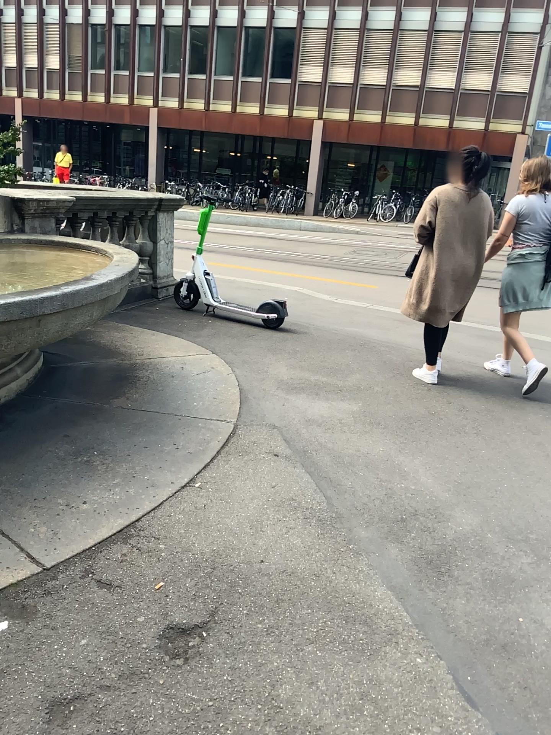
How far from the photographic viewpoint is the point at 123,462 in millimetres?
2979

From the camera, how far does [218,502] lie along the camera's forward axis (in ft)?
8.95

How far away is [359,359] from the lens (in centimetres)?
498

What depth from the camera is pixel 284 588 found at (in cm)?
220

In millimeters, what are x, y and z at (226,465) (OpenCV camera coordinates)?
(-241, 533, 3078)

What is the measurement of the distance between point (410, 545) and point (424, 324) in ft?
7.39

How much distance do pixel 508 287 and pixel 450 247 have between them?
56 cm

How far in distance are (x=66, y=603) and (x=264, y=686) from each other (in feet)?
2.37

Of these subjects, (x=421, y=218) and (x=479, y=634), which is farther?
(x=421, y=218)

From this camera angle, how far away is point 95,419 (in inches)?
135

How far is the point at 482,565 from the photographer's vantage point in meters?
2.42

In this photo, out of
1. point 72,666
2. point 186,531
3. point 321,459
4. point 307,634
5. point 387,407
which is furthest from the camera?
point 387,407

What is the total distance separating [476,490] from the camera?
3.02 meters

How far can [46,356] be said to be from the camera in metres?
4.29

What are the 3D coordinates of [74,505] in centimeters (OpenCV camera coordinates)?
(-84, 61, 257)

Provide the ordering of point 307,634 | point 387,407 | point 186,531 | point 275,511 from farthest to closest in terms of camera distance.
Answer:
1. point 387,407
2. point 275,511
3. point 186,531
4. point 307,634

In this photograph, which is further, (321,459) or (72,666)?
(321,459)

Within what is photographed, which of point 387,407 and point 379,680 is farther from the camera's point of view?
point 387,407

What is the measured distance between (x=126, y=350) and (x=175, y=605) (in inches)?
113

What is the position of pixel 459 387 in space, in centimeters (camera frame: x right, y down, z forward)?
(136, 21, 450)

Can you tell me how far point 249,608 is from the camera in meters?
2.09

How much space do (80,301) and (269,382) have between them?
165 centimetres

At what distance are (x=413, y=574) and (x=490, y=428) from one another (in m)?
1.73
